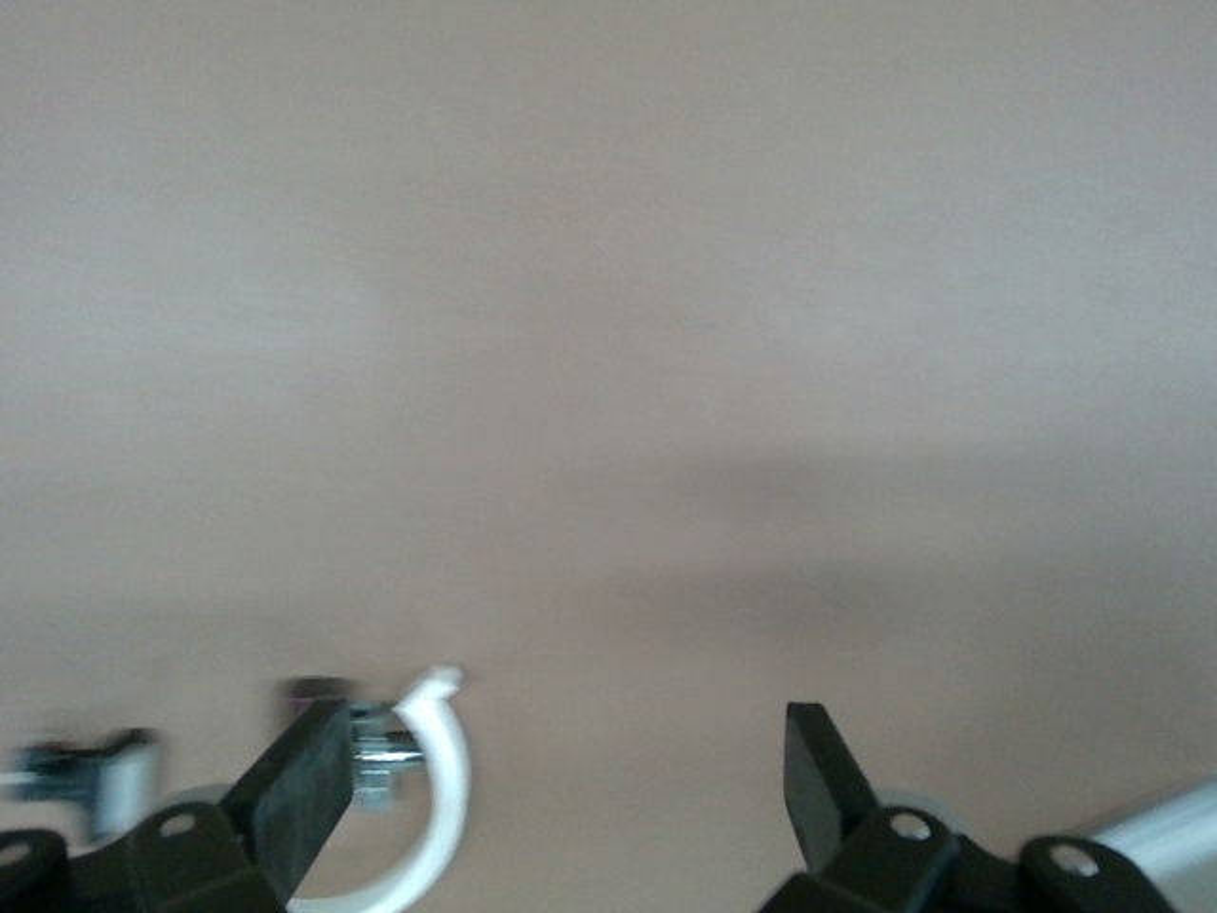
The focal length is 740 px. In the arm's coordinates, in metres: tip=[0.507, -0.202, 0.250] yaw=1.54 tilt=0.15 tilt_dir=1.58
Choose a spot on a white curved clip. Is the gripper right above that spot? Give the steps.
White curved clip: at (424, 708)
Spot straight below the gripper: (529, 537)
Offset right in the picture ≈ -0.061 m
Offset up in the picture ≈ -0.092 m
Picture right, in the arm's axes = (cos(yaw), sin(yaw)) = (cos(1.54), sin(1.54)) = (0.031, 1.000)
Picture up, in the arm's axes = (-sin(yaw), cos(yaw)) = (-1.000, 0.031)
Move = offset right × picture right + offset up × picture up = -0.061 × (0.031, 1.000) + (-0.092) × (-1.000, 0.031) = (0.090, -0.064) m
Target = tip + move = (0.507, -0.202) + (0.090, -0.064) = (0.597, -0.266) m
Distance to move = √(0.090² + (-0.064)²) = 0.110 m
Lined up (within 0.02 m)? 0.110 ≥ 0.02, so no
